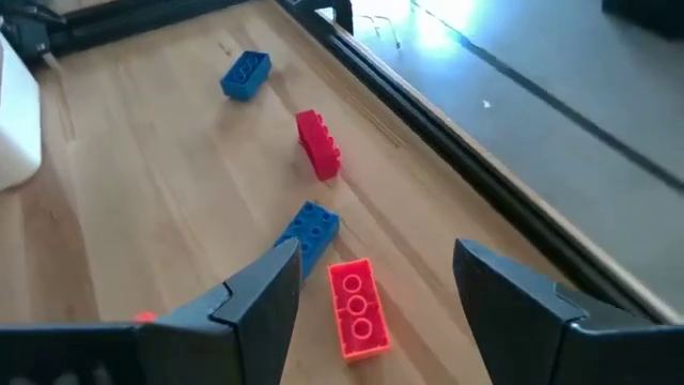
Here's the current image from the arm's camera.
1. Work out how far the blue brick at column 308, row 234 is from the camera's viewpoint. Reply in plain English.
About 27.8 cm from the camera.
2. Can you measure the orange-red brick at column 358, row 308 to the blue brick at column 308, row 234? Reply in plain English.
~7.0 cm
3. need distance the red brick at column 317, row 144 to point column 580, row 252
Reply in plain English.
Roughly 23.9 cm in a straight line.
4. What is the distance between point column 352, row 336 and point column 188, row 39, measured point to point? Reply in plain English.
Approximately 46.3 cm.
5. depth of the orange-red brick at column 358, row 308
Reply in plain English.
Maybe 24.5 cm.
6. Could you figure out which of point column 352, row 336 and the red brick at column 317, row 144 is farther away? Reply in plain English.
The farther one is the red brick at column 317, row 144.
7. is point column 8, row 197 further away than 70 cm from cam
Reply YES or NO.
NO
